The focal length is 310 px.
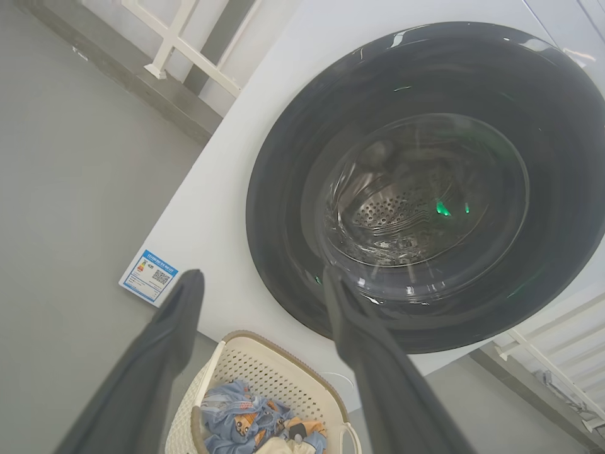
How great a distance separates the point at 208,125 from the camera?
3.225ft

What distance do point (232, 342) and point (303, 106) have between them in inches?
15.34

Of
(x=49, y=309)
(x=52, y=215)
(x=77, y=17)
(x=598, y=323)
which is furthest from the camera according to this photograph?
(x=598, y=323)

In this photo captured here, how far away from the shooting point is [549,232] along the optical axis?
0.436 m

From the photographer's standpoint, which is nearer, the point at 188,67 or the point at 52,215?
the point at 52,215

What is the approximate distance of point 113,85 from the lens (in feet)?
3.089

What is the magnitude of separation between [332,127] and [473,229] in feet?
0.914

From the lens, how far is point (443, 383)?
1220 mm

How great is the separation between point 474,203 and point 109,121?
90.1cm

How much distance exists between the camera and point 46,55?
0.805 meters

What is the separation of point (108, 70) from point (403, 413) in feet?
3.984

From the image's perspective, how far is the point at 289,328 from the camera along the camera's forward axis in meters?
0.572

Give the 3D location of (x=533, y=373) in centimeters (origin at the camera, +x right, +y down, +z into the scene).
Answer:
(112.9, 71.9, 161.0)

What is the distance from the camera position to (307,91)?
13.46 inches

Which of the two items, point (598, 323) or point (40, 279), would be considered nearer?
point (40, 279)

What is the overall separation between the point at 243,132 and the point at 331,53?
0.136m

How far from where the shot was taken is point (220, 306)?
55.1 centimetres

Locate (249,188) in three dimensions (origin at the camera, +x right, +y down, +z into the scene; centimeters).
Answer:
(-6.9, -4.9, 40.0)

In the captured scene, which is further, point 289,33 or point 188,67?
point 188,67

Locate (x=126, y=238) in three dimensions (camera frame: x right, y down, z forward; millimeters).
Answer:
(-374, 25, 630)

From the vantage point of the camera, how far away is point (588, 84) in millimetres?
350

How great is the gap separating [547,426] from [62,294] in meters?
2.182

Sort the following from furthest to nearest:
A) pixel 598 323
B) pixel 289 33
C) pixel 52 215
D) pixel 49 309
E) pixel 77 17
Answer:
pixel 598 323 > pixel 77 17 > pixel 52 215 > pixel 49 309 > pixel 289 33
